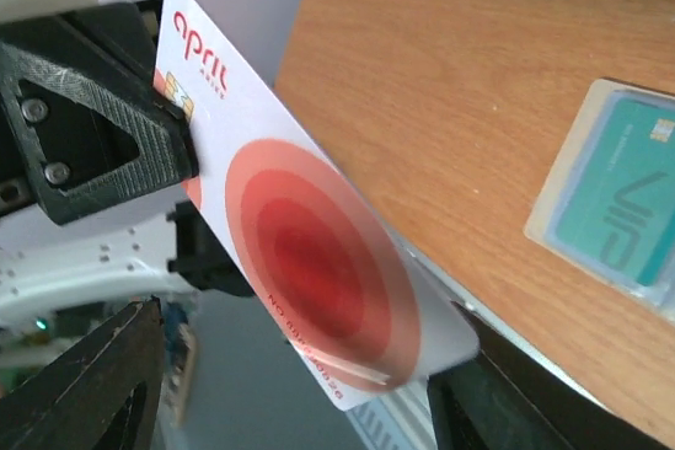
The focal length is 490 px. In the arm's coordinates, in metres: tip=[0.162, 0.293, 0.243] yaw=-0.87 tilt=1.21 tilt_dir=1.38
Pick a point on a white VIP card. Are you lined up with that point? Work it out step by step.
White VIP card: at (358, 309)
Where the gripper would land, going straight down: (311, 326)
Gap right in the image ~ 0.015 m
Gap up in the image ~ 0.003 m
Image right, in the arm's axes = (cos(yaw), sin(yaw)) = (cos(-0.87), sin(-0.87)) = (0.645, -0.764)
Image up, in the arm's axes = (-sin(yaw), cos(yaw)) = (0.764, 0.645)
Move = gap right * image right + gap up * image up = 0.015 * (0.645, -0.764) + 0.003 * (0.764, 0.645) = (0.012, -0.010) m
Target = tip + move = (0.162, 0.293) + (0.012, -0.010) = (0.174, 0.283) m
Length of the move = sqrt(0.012**2 + (-0.010)**2) = 0.016 m
Lined up (within 0.02 m)? 0.016 < 0.02, so yes
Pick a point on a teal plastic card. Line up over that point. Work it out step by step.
Teal plastic card: at (622, 217)
Where the gripper would land, going straight down: (311, 326)
Gap right in the image ~ -0.038 m (as if seen from straight overhead; perspective puts the point's pixel right of the landing spot)
Gap up in the image ~ 0.058 m
Image right, in the arm's axes = (cos(yaw), sin(yaw)) = (cos(-0.87), sin(-0.87)) = (0.645, -0.764)
Image up, in the arm's axes = (-sin(yaw), cos(yaw)) = (0.764, 0.645)
Move = gap right * image right + gap up * image up = -0.038 * (0.645, -0.764) + 0.058 * (0.764, 0.645) = (0.020, 0.066) m
Target = tip + move = (0.162, 0.293) + (0.020, 0.066) = (0.182, 0.359) m
Length of the move = sqrt(0.020**2 + 0.066**2) = 0.069 m
Lined up already (within 0.02 m)? 0.069 >= 0.02, so no
